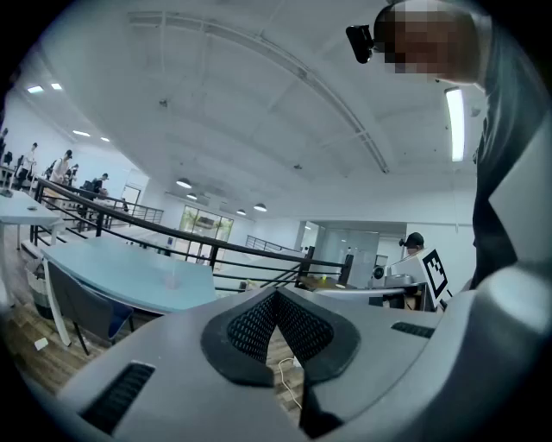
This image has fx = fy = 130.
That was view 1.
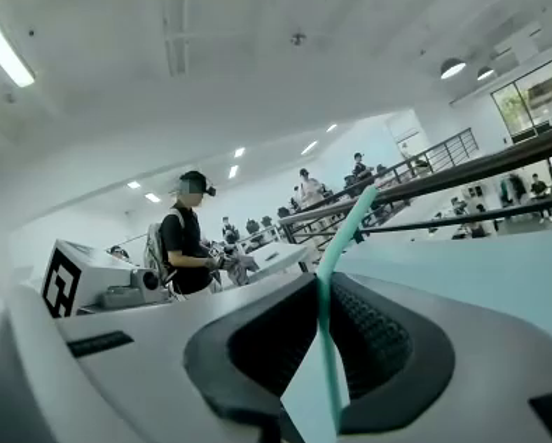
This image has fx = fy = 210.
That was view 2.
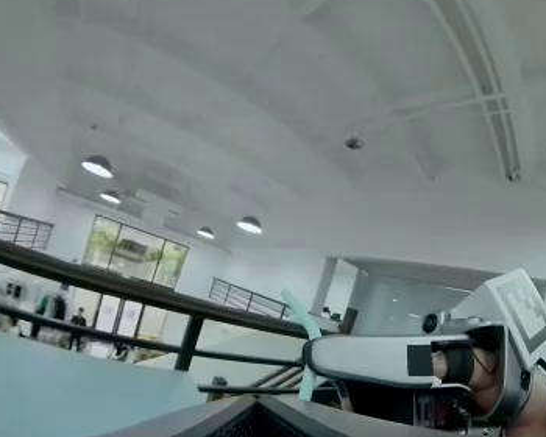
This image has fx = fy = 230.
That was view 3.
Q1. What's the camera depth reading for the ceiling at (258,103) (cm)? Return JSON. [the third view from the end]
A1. {"answer_cm": 208}

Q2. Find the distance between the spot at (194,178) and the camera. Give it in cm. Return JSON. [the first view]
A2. {"answer_cm": 608}

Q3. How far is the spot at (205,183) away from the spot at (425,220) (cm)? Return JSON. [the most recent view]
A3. {"answer_cm": 470}

